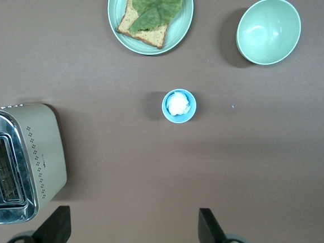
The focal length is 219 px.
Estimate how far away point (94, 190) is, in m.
0.64
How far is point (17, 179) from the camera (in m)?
0.46
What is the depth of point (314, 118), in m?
0.56
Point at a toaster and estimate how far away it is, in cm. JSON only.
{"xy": [14, 160], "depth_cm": 44.6}
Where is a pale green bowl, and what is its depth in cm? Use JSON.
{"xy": [267, 31], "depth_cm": 50.9}
